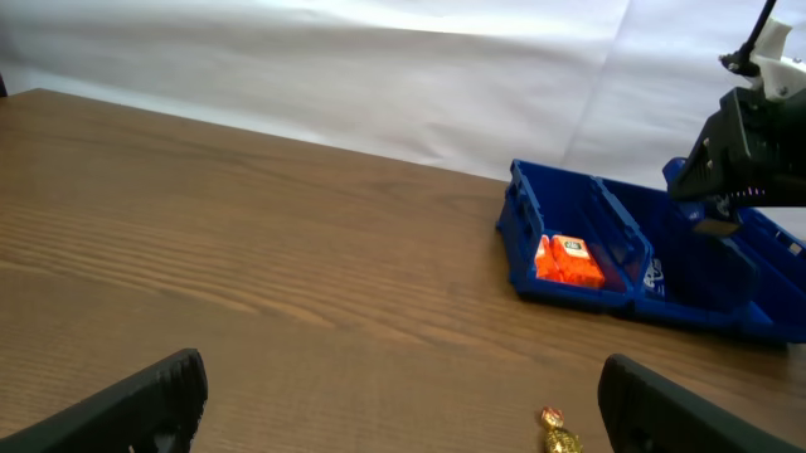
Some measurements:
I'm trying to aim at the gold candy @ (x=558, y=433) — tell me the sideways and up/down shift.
10.2 centimetres right; 16.9 centimetres down
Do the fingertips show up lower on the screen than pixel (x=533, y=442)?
no
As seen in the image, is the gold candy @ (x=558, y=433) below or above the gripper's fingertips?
below
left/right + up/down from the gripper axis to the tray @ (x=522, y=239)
10.6 centimetres right; 11.5 centimetres down
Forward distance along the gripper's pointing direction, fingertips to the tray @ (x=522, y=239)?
28.8 centimetres
